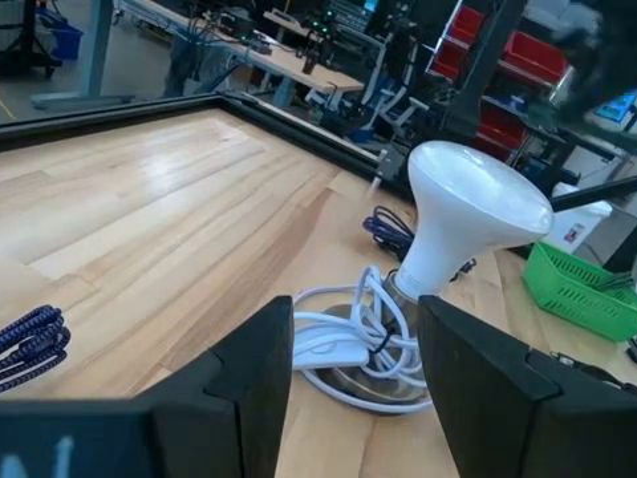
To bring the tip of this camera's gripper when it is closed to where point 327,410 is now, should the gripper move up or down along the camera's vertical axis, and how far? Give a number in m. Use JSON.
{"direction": "down", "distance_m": 0.095}

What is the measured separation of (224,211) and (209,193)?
39 millimetres

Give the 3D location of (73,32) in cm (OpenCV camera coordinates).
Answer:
(-184.0, -155.0, 321.3)

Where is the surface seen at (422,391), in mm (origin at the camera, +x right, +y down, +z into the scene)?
(76, 111, 311)

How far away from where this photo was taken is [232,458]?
56 mm

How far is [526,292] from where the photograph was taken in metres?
0.600

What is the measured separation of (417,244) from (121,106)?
0.464 metres

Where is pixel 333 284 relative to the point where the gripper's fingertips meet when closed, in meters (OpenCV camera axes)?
(0.005, 0.025, 0.314)

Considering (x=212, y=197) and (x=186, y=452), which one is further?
(x=212, y=197)

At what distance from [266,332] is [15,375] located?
180 millimetres

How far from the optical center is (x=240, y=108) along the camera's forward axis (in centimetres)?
78.4

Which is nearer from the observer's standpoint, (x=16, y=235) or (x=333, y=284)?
(x=16, y=235)

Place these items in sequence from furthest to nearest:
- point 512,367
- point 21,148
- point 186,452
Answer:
1. point 21,148
2. point 512,367
3. point 186,452

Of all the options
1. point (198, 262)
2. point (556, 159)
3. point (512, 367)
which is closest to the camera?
point (512, 367)

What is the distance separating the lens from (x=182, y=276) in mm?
345

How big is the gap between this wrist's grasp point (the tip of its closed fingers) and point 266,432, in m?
0.042

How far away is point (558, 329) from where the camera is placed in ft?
1.766

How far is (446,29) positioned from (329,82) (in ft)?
9.654

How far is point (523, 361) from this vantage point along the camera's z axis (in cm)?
6.9

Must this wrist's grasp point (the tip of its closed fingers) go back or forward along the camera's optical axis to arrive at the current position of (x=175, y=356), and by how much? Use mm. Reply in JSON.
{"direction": "forward", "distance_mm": 167}

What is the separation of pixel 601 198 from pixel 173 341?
2.297 feet

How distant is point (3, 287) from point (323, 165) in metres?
0.529

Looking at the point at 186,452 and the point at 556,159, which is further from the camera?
the point at 556,159

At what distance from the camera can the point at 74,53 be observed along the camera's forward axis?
329.9 centimetres

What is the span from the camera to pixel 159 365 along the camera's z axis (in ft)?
0.873

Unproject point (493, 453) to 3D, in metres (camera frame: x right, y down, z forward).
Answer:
(0.029, 0.035, 0.070)

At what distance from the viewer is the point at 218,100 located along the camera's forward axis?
0.776m
